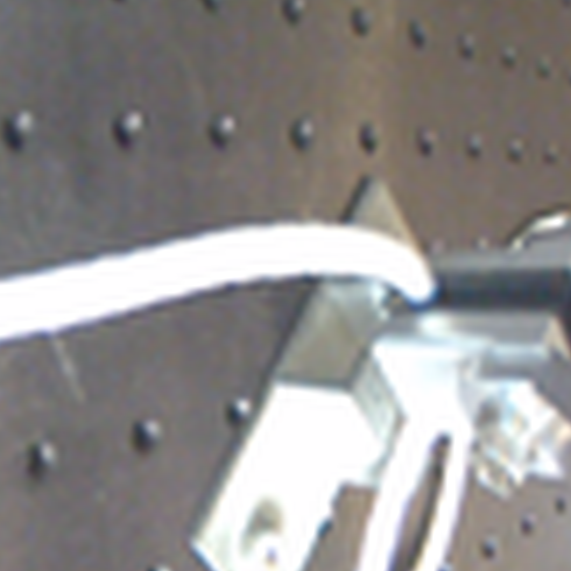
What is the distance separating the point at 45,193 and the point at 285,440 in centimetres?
6.7

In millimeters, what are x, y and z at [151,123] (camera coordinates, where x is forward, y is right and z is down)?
(148, -27, -25)

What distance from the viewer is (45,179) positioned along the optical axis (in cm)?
13.3

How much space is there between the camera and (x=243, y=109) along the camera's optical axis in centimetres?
16.3

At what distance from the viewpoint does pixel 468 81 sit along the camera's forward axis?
0.219m

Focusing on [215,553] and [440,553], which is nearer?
[215,553]

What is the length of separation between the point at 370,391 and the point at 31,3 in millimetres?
88

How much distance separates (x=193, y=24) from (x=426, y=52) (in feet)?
0.258

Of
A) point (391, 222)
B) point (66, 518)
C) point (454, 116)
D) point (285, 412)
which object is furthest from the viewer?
point (454, 116)

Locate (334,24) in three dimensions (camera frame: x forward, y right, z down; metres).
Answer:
(0.182, 0.013, -0.049)

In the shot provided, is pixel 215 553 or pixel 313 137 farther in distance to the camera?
pixel 313 137

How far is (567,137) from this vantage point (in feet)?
0.851

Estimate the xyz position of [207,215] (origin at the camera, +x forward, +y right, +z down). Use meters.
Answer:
(0.156, -0.016, -0.011)

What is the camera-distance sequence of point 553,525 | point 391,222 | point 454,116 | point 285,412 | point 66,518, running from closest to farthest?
point 66,518
point 285,412
point 391,222
point 454,116
point 553,525

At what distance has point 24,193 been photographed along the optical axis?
130 millimetres

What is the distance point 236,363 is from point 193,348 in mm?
11

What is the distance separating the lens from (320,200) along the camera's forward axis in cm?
17.7

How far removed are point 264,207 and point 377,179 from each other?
0.120 ft

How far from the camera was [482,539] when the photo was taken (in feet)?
0.716

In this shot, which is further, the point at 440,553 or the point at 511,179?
the point at 511,179

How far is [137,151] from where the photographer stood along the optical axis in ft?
0.478

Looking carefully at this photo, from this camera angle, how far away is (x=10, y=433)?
12.7 centimetres

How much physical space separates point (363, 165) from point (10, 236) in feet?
0.303
